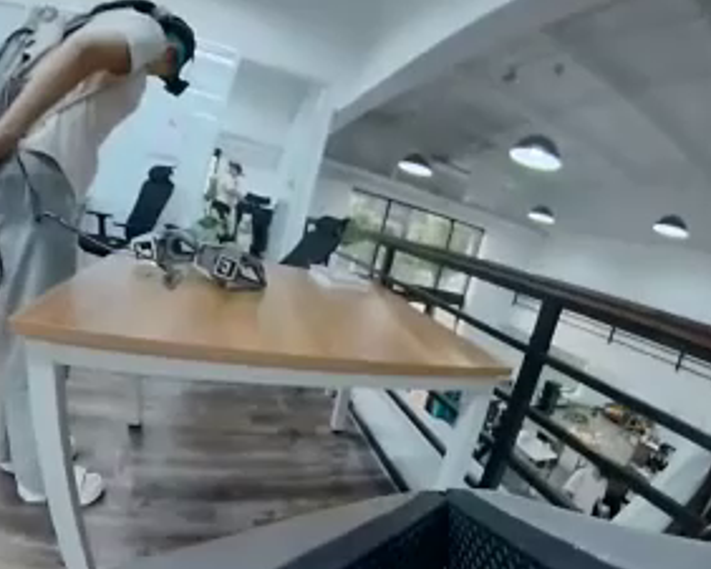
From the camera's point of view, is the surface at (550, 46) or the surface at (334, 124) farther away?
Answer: the surface at (334, 124)
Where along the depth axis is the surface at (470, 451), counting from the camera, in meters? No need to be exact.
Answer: 0.9 m
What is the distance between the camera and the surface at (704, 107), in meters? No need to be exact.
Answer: 3.0 m
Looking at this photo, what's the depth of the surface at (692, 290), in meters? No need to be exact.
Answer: 4.9 m
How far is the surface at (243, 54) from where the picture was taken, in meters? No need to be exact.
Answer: 3.5 m
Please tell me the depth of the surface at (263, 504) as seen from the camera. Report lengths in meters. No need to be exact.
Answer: 1.3 m
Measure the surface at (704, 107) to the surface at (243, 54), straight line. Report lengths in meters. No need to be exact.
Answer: 5.1 m
